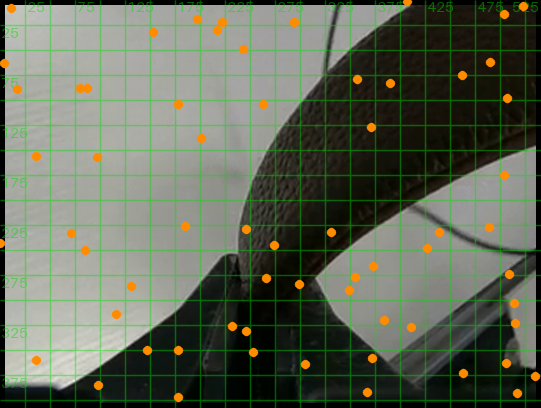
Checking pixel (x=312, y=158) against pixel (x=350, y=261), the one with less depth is pixel (x=312, y=158).
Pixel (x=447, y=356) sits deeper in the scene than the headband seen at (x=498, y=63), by 52.7 centimetres.
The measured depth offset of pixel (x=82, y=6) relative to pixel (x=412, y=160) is 29.9 centimetres.
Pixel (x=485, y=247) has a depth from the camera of 68.9 centimetres.
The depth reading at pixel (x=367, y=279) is 56.1 centimetres.
